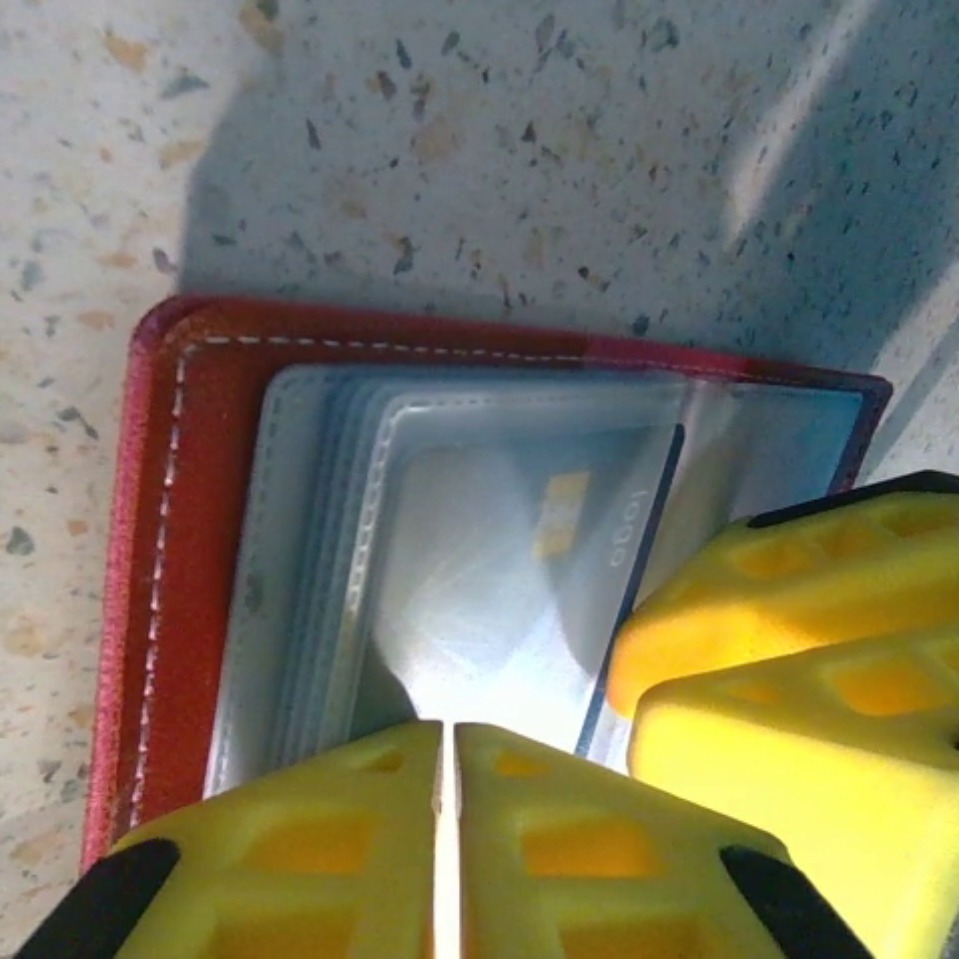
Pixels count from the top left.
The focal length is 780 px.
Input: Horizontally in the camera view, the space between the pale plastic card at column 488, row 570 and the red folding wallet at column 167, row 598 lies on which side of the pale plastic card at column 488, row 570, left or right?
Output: Left.
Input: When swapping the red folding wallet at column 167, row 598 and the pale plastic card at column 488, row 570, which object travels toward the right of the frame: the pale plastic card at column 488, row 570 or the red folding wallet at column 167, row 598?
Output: The red folding wallet.
